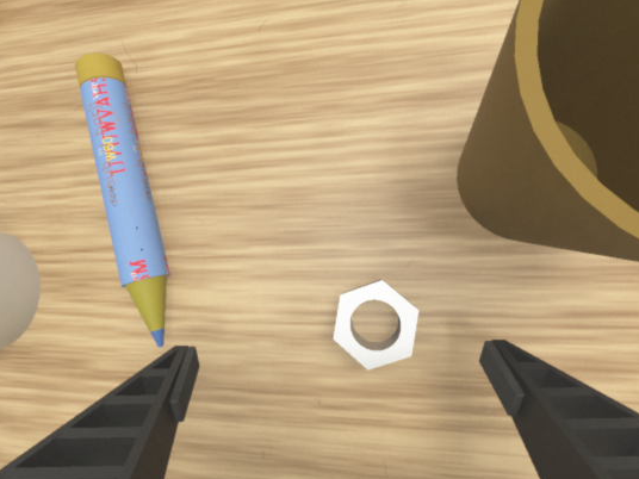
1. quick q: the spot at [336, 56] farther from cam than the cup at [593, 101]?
yes
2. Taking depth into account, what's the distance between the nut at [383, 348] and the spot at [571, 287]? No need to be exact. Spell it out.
seven centimetres
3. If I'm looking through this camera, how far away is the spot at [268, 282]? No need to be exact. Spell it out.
fourteen centimetres
